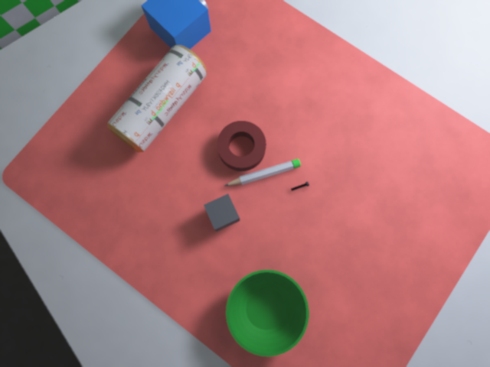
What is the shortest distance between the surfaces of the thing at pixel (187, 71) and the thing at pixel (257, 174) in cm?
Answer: roughly 10cm
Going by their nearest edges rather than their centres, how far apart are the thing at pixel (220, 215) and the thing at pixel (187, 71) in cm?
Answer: roughly 10cm
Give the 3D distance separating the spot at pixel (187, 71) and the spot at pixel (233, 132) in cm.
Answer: roughly 9cm
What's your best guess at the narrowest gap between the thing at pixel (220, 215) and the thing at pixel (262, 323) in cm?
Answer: roughly 6cm
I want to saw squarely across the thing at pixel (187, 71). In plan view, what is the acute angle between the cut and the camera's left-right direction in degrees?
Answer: roughly 37 degrees
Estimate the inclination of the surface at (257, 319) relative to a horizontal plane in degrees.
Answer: roughly 0 degrees
